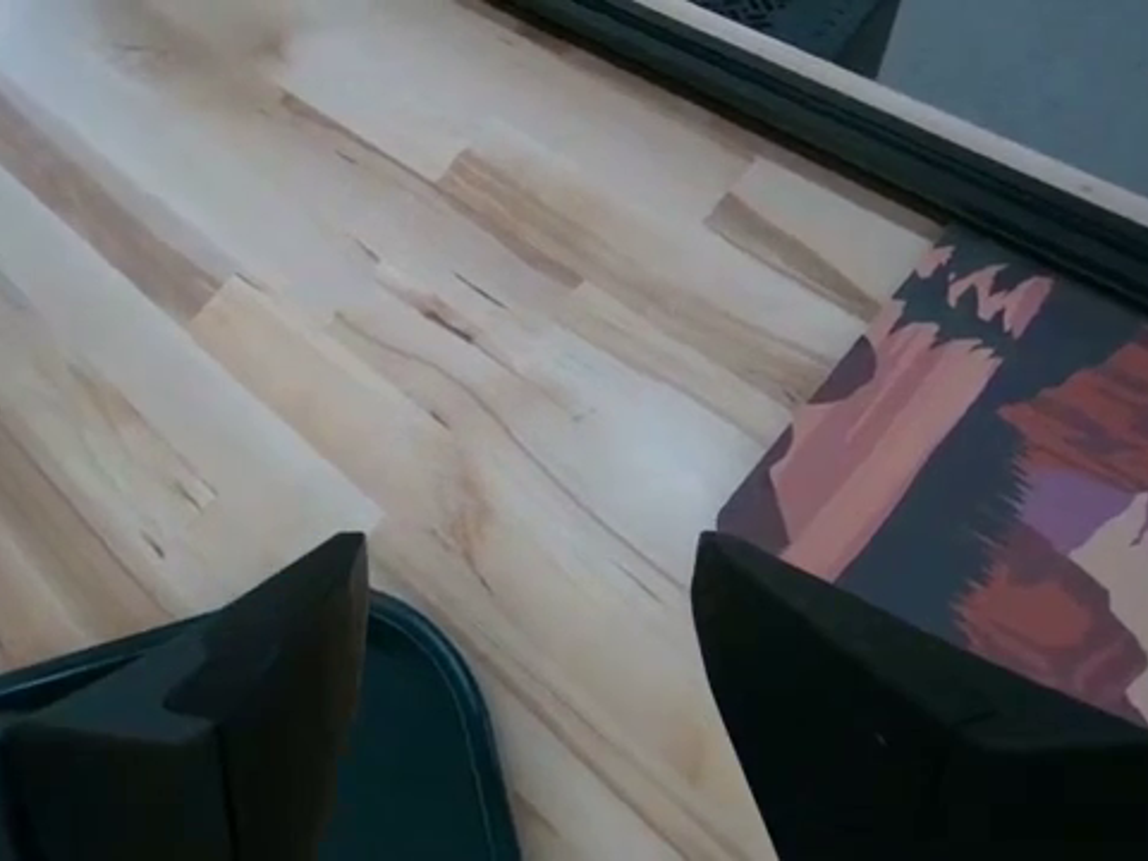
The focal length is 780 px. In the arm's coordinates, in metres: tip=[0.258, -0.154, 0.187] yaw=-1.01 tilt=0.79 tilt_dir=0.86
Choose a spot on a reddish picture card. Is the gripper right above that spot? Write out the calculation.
Reddish picture card: pixel (1027, 467)
Going straight down, the gripper lands at: (647, 685)
Error right in the image: about 0.136 m
Error up in the image: about 0.068 m
Image right, in the arm's axes = (cos(yaw), sin(yaw)) = (cos(-1.01), sin(-1.01)) = (0.532, -0.847)
Image up, in the arm's axes = (-sin(yaw), cos(yaw)) = (0.847, 0.532)
Move = error right * image right + error up * image up = 0.136 * (0.532, -0.847) + 0.068 * (0.847, 0.532) = (0.130, -0.079) m
Goal = tip + move = (0.258, -0.154) + (0.130, -0.079) = (0.388, -0.233) m
Length of the move = sqrt(0.130^2 + (-0.079)^2) = 0.152 m
Lined up (within 0.02 m)? 0.152 >= 0.02, so no
